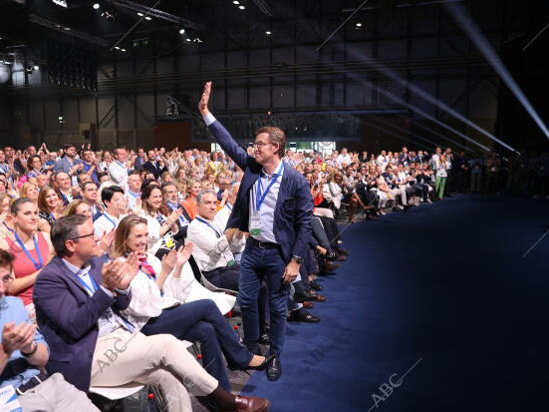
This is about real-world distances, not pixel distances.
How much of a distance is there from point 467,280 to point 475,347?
1.73 meters

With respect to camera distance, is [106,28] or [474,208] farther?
[106,28]

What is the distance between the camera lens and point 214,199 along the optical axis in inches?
130

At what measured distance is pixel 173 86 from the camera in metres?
18.3

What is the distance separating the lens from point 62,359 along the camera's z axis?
1.77 m

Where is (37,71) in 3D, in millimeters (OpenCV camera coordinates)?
(-12021, -6814, 19845)

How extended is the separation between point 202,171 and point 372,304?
7.06 meters

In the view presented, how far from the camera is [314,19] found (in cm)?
1624

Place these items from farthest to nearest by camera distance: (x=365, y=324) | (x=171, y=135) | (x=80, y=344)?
1. (x=171, y=135)
2. (x=365, y=324)
3. (x=80, y=344)

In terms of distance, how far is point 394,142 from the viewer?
627 inches

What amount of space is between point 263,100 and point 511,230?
39.8 feet

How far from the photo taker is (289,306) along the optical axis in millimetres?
3656

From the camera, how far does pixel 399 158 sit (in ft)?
44.3

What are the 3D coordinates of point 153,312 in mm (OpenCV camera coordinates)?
(-673, 594, 2202)

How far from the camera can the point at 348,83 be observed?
16251 millimetres

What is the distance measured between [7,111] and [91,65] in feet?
29.1

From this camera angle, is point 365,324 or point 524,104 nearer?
point 365,324

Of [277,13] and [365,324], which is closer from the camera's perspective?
[365,324]

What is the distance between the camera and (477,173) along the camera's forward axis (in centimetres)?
1332

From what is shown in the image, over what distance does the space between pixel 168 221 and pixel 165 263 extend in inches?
60.6

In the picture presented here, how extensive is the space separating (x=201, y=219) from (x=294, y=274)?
3.40ft

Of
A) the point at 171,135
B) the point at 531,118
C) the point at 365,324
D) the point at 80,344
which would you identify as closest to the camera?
the point at 80,344

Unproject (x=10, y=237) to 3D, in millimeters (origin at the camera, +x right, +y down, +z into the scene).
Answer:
(-1804, 218, 2669)
